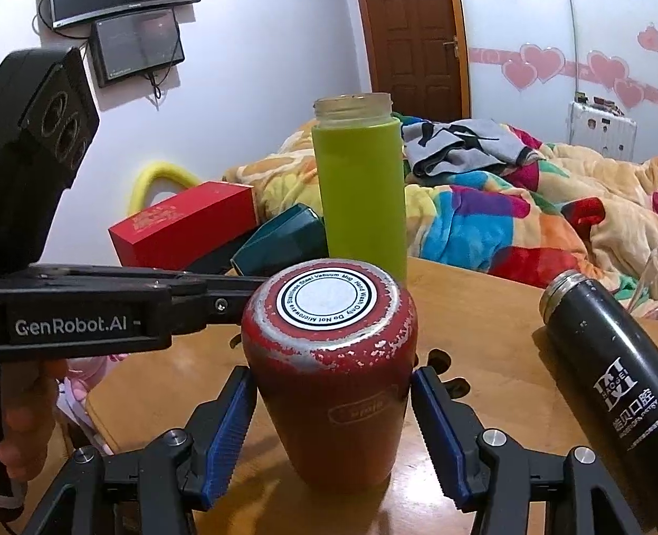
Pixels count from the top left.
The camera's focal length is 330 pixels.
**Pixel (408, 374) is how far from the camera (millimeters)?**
102 millimeters

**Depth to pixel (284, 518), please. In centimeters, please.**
14.8 centimeters

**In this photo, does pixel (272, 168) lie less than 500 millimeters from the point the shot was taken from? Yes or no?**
No

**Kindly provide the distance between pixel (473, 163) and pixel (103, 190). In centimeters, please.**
127.2 centimeters

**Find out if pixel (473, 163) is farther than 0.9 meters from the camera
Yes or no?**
No

